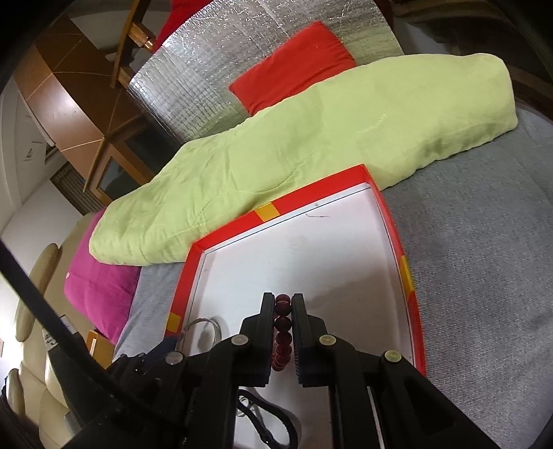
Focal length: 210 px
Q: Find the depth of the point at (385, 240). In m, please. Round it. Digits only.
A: 0.16
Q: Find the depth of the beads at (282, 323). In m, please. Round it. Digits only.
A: 0.11
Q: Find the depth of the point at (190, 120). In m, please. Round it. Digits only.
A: 0.73
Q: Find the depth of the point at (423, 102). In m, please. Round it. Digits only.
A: 0.14
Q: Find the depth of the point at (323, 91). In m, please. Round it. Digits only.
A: 0.24
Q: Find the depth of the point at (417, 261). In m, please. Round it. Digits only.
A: 0.14
